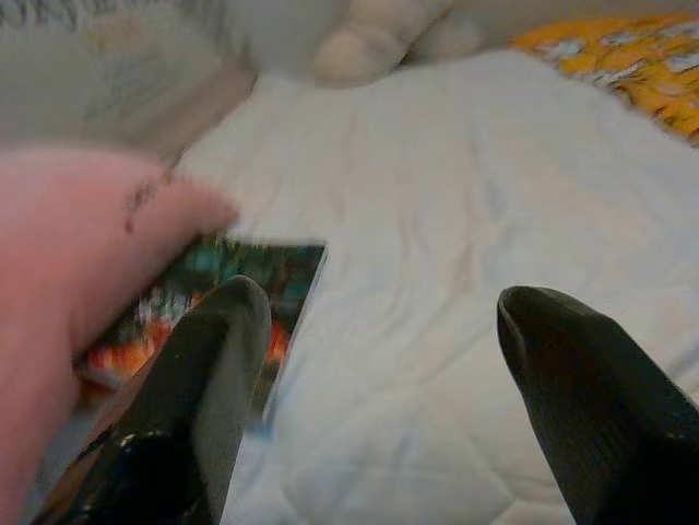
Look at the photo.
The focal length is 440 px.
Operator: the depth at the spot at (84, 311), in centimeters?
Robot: 34.3 centimeters
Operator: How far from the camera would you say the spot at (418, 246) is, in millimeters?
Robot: 449 millimeters
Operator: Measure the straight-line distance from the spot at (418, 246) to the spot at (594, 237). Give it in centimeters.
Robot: 16.5 centimeters
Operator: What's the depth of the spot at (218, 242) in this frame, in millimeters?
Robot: 474 millimeters
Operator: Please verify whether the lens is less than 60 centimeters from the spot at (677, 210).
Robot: yes
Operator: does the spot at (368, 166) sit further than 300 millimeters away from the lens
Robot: yes
